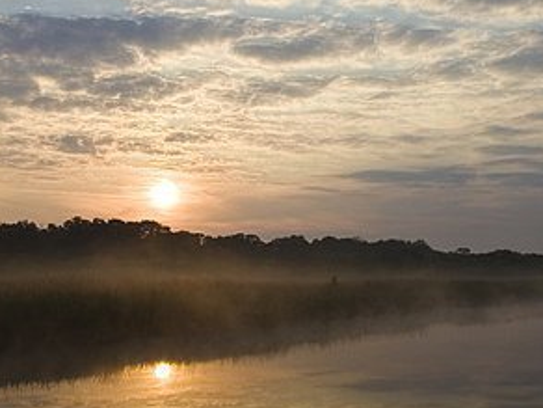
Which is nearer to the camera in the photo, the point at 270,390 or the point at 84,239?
the point at 270,390

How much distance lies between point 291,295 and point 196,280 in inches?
174

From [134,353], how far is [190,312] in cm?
575

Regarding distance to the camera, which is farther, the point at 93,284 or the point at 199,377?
the point at 93,284

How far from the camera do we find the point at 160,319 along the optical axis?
31.3 m

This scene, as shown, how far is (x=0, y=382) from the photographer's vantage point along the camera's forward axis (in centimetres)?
2106

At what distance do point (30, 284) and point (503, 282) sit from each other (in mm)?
47425

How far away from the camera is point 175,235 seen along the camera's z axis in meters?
76.4

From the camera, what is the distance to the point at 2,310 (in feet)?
88.8

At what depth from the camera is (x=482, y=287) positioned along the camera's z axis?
6052 centimetres

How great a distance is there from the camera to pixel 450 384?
2075cm

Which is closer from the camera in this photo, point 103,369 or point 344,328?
point 103,369

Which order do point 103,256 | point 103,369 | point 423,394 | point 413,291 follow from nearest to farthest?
point 423,394, point 103,369, point 413,291, point 103,256

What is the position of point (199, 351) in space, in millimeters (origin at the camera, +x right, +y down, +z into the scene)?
(-2168, 4522, 27944)

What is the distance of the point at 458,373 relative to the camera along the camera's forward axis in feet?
74.6

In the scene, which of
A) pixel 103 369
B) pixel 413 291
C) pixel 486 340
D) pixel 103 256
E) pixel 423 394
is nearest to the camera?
pixel 423 394

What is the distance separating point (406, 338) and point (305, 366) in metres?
9.22

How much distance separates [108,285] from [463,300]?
28277 mm

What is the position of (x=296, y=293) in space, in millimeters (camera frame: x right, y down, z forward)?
(1176, 4081, 40850)

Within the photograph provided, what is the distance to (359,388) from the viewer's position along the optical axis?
20.2m

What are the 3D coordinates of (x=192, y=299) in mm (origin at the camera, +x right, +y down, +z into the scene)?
(-2934, 3568, 34113)

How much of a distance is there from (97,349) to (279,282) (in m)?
23.6

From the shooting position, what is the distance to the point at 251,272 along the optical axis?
66.2 metres
